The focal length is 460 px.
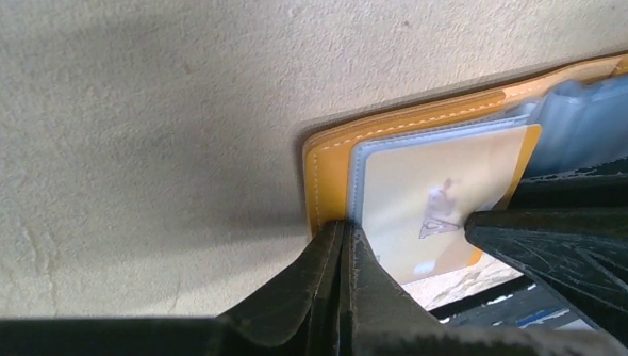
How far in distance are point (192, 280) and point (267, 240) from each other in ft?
0.088

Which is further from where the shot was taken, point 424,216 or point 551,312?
point 551,312

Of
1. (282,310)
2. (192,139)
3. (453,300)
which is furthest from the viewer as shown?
(453,300)

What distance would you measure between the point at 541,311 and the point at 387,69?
27.6cm

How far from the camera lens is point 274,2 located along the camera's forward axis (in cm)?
8.7

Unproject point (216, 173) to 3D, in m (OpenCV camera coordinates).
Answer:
(-0.024, -0.001, 0.117)

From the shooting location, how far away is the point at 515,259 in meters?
0.156

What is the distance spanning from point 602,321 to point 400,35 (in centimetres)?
12.3

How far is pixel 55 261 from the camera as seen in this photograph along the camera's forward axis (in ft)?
0.405

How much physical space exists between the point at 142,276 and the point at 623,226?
140 mm

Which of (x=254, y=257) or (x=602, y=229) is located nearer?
(x=602, y=229)

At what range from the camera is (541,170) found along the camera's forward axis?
153mm

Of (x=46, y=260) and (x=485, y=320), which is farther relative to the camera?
(x=485, y=320)

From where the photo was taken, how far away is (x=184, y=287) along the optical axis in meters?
0.151

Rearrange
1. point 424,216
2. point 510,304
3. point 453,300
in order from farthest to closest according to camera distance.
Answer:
point 510,304
point 453,300
point 424,216

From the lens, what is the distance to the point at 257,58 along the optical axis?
0.096 metres

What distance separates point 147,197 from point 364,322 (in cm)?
6.7

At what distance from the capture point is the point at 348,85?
0.358 feet

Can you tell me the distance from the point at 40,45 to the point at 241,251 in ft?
0.271

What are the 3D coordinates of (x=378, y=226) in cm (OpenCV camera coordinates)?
(2.1, 1.6, 14.9)

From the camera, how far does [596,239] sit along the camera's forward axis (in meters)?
0.126

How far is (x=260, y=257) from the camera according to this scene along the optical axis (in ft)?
0.501

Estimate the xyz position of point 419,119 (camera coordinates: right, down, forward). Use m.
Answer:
(0.029, -0.016, 0.120)
